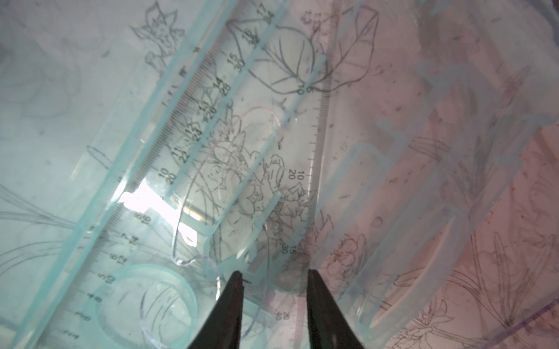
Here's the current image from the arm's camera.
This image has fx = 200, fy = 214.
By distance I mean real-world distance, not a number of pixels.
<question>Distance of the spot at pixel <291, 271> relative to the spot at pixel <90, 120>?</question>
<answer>Just about 0.113 m.</answer>
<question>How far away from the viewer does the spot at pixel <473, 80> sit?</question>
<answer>0.099 m from the camera.</answer>
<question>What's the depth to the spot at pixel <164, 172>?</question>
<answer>Around 0.089 m.</answer>
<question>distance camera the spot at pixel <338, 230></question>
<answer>It's about 0.104 m away.</answer>
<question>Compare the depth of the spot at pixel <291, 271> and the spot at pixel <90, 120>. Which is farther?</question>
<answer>It would be the spot at pixel <291, 271>.</answer>
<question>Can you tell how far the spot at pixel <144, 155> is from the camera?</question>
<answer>Somewhere near 0.087 m.</answer>
